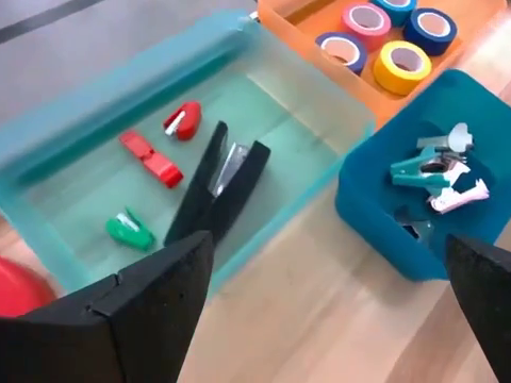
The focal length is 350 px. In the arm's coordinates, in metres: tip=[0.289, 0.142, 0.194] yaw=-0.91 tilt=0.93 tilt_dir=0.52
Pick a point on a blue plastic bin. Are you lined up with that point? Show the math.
Blue plastic bin: at (508, 159)
Going straight down, the gripper lands at: (269, 347)
Gap right in the image ≈ 0.235 m
Gap up in the image ≈ 0.180 m
Image right, in the arm's axes = (cos(yaw), sin(yaw)) = (cos(-0.91), sin(-0.91)) = (0.614, -0.790)
Image up, in the arm's axes = (-sin(yaw), cos(yaw)) = (0.790, 0.614)
Move = gap right × image right + gap up × image up = 0.235 × (0.614, -0.790) + 0.180 × (0.790, 0.614) = (0.286, -0.075) m
Target = tip + move = (0.289, 0.142) + (0.286, -0.075) = (0.575, 0.067) m
Distance to move = √(0.286² + (-0.075)²) = 0.296 m
Lined up (within 0.02 m)? 0.296 ≥ 0.02, so no
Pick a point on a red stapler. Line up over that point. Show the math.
Red stapler: at (159, 164)
Going straight down, the gripper lands at: (269, 347)
Gap right in the image ≈ -0.108 m
Gap up in the image ≈ 0.142 m
Image right, in the arm's axes = (cos(yaw), sin(yaw)) = (cos(-0.91), sin(-0.91)) = (0.614, -0.790)
Image up, in the arm's axes = (-sin(yaw), cos(yaw)) = (0.790, 0.614)
Move = gap right × image right + gap up × image up = -0.108 × (0.614, -0.790) + 0.142 × (0.790, 0.614) = (0.046, 0.173) m
Target = tip + move = (0.289, 0.142) + (0.046, 0.173) = (0.335, 0.315) m
Distance to move = √(0.046² + 0.173²) = 0.179 m
Already lined up (within 0.02 m)? 0.179 ≥ 0.02, so no
